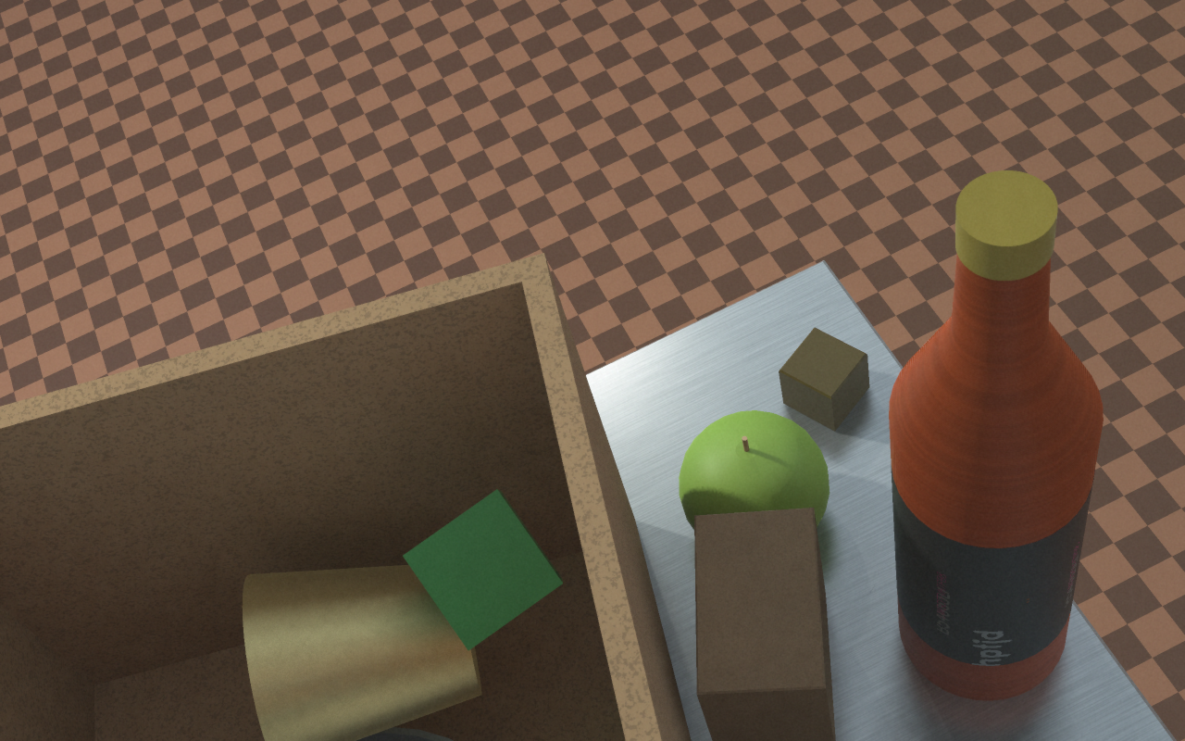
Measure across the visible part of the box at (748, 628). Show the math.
Physical size ≈ 5.4 cm
Opposite edges: (696, 632), (827, 623)
Size in the image = sqrt((827 - 696)^2 + (632 - 623)^2) = 131 px
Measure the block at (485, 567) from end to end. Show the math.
Physical size ≈ 4.7 cm
Opposite edges: (435, 603), (532, 535)
Size in the image = sqrt((532 - 435)^2 + (603 - 535)^2) = 118 px
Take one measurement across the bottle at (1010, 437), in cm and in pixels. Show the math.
Physical size ≈ 7.3 cm
Opposite edges: (889, 417), (1097, 452)
Size in the image = sqrt((1097 - 889)^2 + (452 - 417)^2) = 211 px
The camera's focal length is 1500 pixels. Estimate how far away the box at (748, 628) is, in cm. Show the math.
Depth = focal length * physical size / size in the image = 1500 * 5.4 / 131 = 61.8 cm
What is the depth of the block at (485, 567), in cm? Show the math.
Depth = focal length * physical size / size in the image = 1500 * 4.7 / 118 = 59.7 cm
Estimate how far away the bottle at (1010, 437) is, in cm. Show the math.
Depth = focal length * physical size / size in the image = 1500 * 7.3 / 211 = 51.9 cm
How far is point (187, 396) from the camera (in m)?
0.595
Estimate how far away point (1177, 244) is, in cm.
178.6
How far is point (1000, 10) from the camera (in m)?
2.053
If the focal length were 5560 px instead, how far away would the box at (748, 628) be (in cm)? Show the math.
Depth = focal length * physical size / size in the image = 5560 * 5.4 / 131 = 229.2 cm
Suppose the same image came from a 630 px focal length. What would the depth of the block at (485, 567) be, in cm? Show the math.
Depth = focal length * physical size / size in the image = 630 * 4.7 / 118 = 25.1 cm
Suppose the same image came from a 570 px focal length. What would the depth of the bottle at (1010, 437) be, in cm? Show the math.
Depth = focal length * physical size / size in the image = 570 * 7.3 / 211 = 19.7 cm
